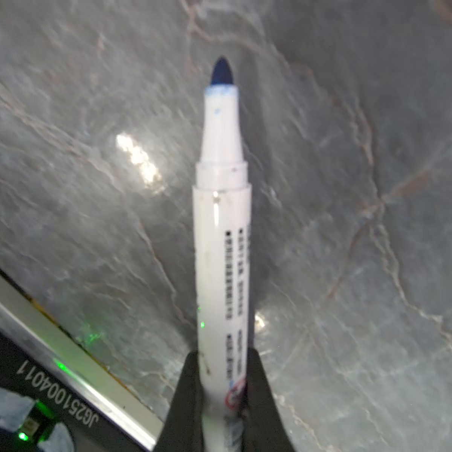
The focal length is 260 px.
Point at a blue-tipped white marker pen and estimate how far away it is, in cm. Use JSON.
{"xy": [222, 302], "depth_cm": 6.0}
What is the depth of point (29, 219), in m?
0.083
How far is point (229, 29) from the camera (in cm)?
6.2
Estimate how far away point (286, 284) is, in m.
0.090
